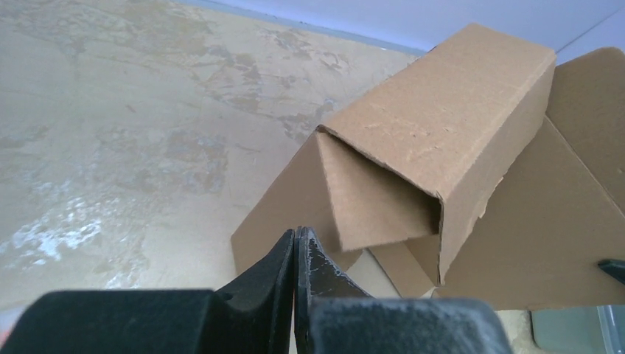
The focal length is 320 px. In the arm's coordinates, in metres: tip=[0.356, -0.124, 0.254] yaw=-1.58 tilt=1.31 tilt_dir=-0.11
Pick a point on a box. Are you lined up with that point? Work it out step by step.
Box: pixel (400, 155)
Going straight down, the gripper lands at: (228, 289)
Gap right in the picture ≈ 0.032 m
Gap up in the picture ≈ 0.027 m
Picture right, in the arm's axes = (cos(yaw), sin(yaw)) = (cos(-1.58), sin(-1.58)) = (-0.009, -1.000)
Picture up, in the arm's axes = (-sin(yaw), cos(yaw)) = (1.000, -0.009)
Move = gap right × picture right + gap up × picture up = 0.032 × (-0.009, -1.000) + 0.027 × (1.000, -0.009) = (0.027, -0.032) m
Target = tip + move = (0.356, -0.124) + (0.027, -0.032) = (0.383, -0.156) m
Distance to move = √(0.027² + (-0.032)²) = 0.042 m
Lined up (within 0.02 m)? 0.042 ≥ 0.02, so no
